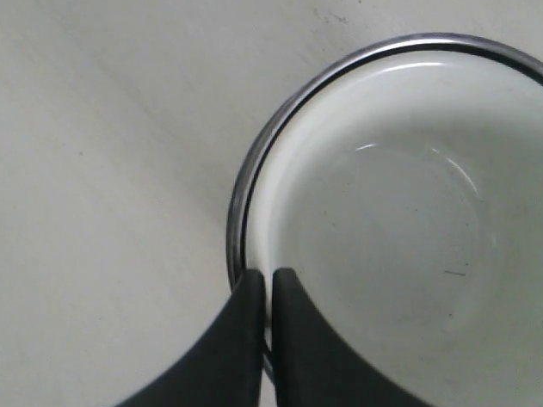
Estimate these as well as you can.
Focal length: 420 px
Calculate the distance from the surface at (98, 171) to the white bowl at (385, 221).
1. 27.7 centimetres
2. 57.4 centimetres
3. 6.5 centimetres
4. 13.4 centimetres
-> 4
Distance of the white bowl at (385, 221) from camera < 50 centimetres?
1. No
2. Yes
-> 2
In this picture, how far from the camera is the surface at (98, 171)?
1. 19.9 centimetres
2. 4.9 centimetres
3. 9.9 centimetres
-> 1
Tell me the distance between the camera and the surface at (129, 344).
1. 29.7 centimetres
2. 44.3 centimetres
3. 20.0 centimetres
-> 3
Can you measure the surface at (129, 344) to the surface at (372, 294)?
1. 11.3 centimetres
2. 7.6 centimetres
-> 1
